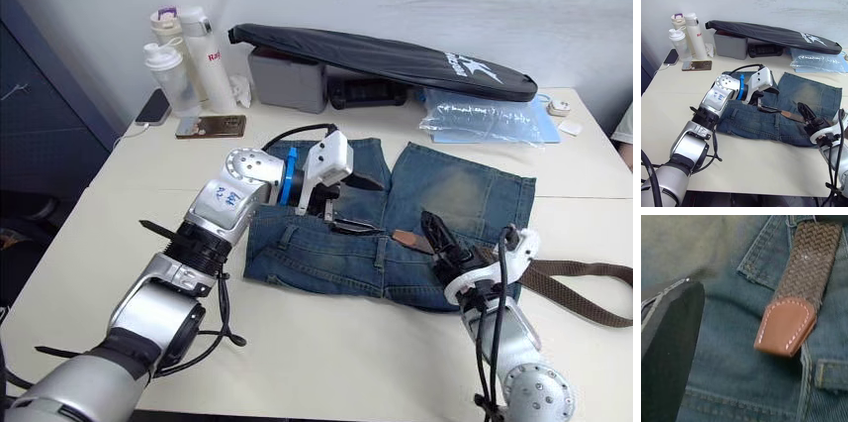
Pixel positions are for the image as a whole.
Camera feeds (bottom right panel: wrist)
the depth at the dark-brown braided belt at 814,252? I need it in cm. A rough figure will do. approximately 21 centimetres
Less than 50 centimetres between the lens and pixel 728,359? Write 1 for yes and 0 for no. 1
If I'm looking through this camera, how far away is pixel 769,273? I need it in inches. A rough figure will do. approximately 9 inches
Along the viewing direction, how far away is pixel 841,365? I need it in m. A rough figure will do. approximately 0.16 metres
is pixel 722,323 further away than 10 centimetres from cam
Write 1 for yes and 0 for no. 1
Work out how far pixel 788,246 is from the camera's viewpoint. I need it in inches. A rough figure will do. approximately 9 inches
